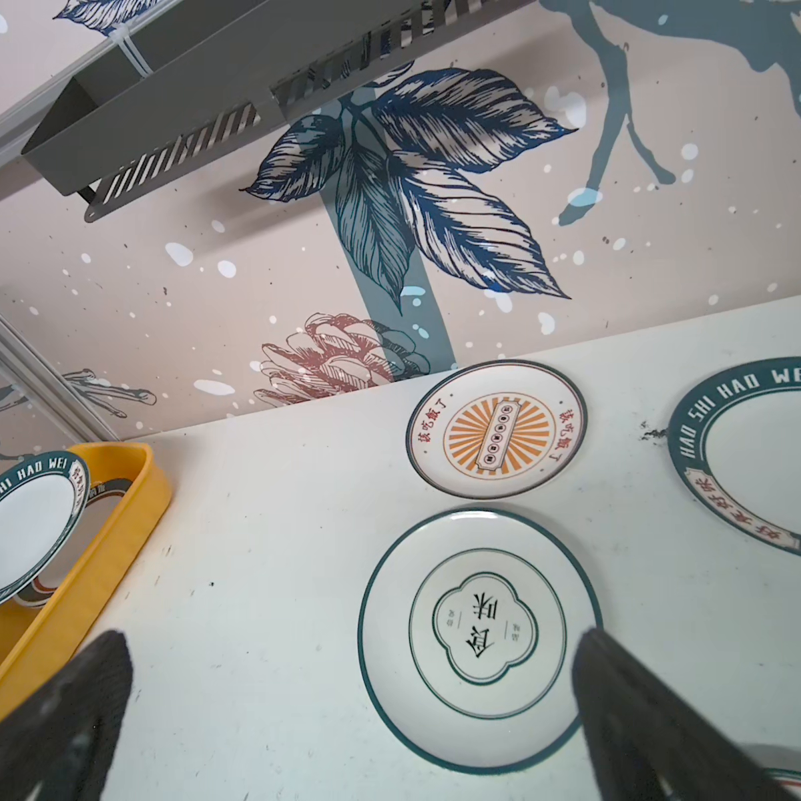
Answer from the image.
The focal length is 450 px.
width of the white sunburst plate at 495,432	7 inches
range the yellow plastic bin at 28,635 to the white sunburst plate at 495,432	20 inches
